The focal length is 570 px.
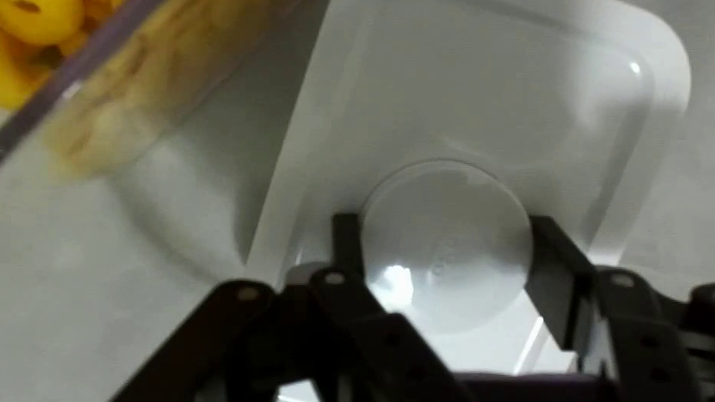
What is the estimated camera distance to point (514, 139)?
0.577ft

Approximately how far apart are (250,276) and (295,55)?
102 millimetres

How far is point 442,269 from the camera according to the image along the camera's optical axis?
0.171 metres

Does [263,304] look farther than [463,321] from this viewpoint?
No

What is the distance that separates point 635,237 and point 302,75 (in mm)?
167

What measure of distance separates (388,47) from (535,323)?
0.106m

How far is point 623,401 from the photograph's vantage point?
0.272 ft

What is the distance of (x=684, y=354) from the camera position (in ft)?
0.311

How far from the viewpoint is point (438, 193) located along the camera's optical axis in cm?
16.6

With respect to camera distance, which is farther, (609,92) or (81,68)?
(609,92)

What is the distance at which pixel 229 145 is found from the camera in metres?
0.243

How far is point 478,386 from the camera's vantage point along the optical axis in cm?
9.6

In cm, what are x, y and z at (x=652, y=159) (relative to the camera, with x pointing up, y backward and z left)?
(1.3, -17.7, -9.1)

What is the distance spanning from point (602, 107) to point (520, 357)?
0.090 meters

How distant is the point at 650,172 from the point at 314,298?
0.120 meters

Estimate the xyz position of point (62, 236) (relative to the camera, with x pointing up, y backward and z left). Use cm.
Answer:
(-1.6, -24.7, 13.0)

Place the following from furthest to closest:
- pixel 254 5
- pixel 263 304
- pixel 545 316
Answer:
1. pixel 254 5
2. pixel 545 316
3. pixel 263 304

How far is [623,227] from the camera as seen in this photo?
183 millimetres

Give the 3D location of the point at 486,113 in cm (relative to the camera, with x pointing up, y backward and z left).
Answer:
(2.7, -17.3, -3.9)

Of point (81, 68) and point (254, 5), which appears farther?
point (254, 5)

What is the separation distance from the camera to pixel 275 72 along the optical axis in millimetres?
238

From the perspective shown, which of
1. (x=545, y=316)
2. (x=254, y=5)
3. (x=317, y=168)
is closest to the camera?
(x=545, y=316)

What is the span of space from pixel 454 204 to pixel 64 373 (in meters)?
0.204
